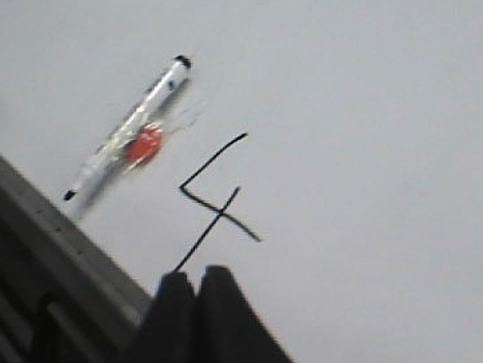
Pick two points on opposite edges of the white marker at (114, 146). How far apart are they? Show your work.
True size ≈ 13.3 cm
Edges: (69, 199), (189, 60)
Size in the image = √((189 − 69)² + (199 − 60)²) = 184 px
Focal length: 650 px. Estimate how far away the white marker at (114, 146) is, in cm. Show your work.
Distance from the camera = focal length × true size ÷ size in the image = 650 × 13.3 ÷ 184 = 47.0 cm
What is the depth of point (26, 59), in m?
0.613
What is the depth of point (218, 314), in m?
0.094
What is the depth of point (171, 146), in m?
0.449
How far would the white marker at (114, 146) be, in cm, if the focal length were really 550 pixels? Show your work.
Distance from the camera = focal length × true size ÷ size in the image = 550 × 13.3 ÷ 184 = 39.8 cm
